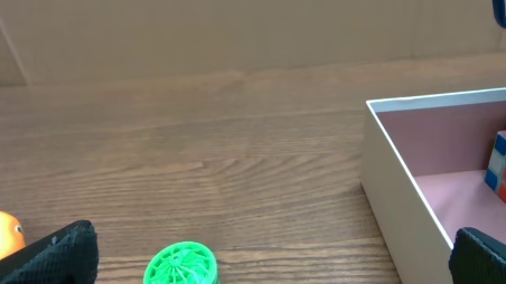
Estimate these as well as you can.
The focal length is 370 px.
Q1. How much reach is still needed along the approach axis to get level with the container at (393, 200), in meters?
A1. Around 0.133 meters forward.

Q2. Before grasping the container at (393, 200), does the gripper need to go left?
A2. No.

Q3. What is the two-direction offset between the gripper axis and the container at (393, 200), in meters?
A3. The gripper should go 0.083 meters right and 0.099 meters down.

